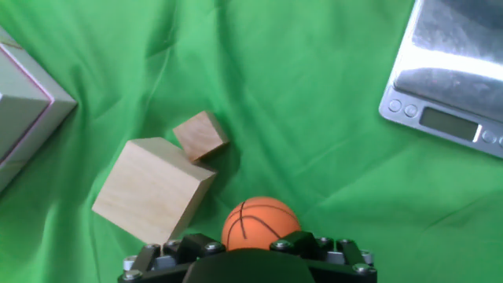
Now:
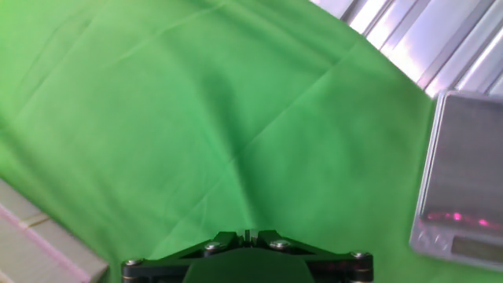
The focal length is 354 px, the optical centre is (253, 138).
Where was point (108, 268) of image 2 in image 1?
[75, 105]
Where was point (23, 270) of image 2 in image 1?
out of view
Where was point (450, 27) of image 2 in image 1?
out of view
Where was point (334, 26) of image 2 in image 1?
out of view
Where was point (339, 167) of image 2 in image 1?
[323, 31]
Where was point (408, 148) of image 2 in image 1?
[393, 19]
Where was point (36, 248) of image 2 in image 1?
[4, 58]
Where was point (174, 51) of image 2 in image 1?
out of view
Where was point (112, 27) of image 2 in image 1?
out of view
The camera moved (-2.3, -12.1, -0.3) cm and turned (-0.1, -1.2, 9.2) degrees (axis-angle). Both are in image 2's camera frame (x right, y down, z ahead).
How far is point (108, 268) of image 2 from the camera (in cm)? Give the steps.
In image 1: (75, 105)
Lens distortion: small
With the camera's turn undone = (75, 105) rotated by (0.1, 1.2, -9.2) degrees = (81, 133)
Parallax in y = 133 - 268 = -135 px
Pixels from centre = 133 - 138 = -5 px
Depth = (focal length * move down - pixels from centre * move ahead) / parallax = (354 * (-12.1) - (-5) * (-0.3)) / (-135) = (-4283.4 - 1.5) / (-135) = -4284.9 / (-135) = 31.7 cm
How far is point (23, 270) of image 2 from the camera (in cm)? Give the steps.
In image 1: out of view, so can't triangulate
Depth ~ 26.4 cm
